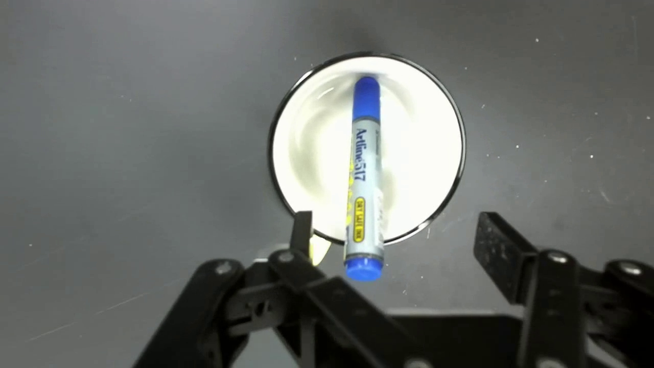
Operator: Give the pixel coordinates of a slim grey marker.
Robot: (366, 176)
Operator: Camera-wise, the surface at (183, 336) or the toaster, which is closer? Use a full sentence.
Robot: I don't see a toaster.
